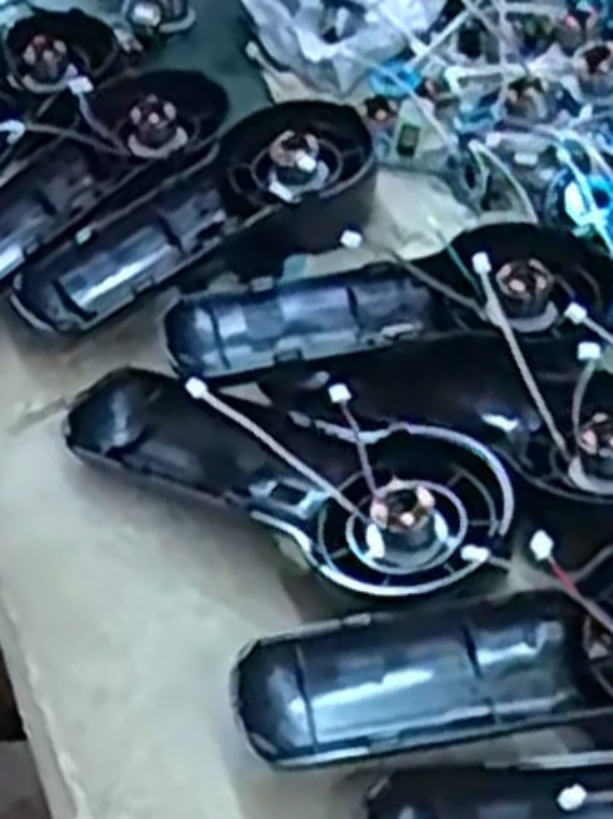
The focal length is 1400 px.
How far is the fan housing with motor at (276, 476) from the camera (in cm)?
43.6
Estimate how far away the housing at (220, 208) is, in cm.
52.3
